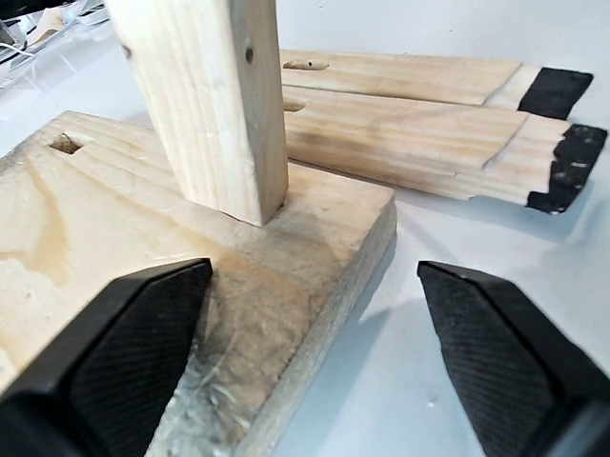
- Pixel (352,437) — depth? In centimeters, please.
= 9
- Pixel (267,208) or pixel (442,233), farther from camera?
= pixel (442,233)
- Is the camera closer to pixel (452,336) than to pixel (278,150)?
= Yes.
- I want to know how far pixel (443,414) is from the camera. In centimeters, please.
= 9
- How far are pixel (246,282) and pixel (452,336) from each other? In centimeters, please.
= 6
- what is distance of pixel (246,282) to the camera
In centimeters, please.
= 9
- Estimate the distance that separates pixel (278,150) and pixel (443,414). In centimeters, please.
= 10
